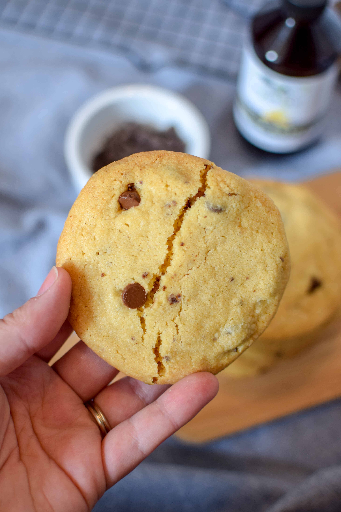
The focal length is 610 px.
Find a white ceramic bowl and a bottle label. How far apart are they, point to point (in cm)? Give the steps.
White ceramic bowl: at (125, 111), depth ≈ 37.8 cm
Bottle label: at (282, 96), depth ≈ 34.8 cm
Offset across the image ≈ 9.2 cm
Depth offset = 37.8 - 34.8 = 3.0 cm
Straight-line distance = √(offset across the image² + depth offset²) = √(9.2² + 3.0²) = 9.7 cm
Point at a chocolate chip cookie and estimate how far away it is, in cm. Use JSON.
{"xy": [171, 265], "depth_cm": 25.2}
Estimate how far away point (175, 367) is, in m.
0.26
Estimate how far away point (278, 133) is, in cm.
37.5
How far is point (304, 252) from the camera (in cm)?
34.1
